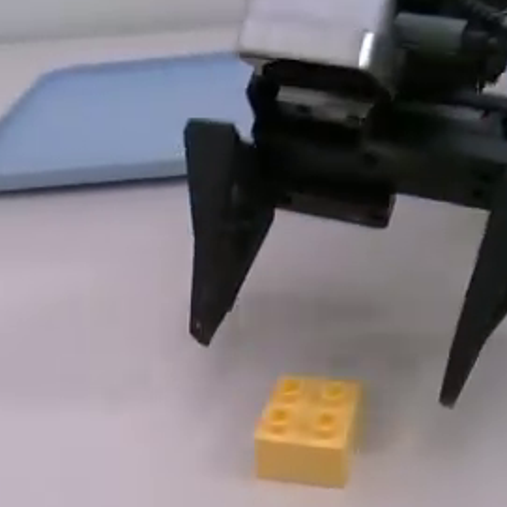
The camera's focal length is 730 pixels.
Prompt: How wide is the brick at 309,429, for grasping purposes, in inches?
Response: Around 1.3 in

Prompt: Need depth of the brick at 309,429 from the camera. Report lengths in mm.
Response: Around 250 mm

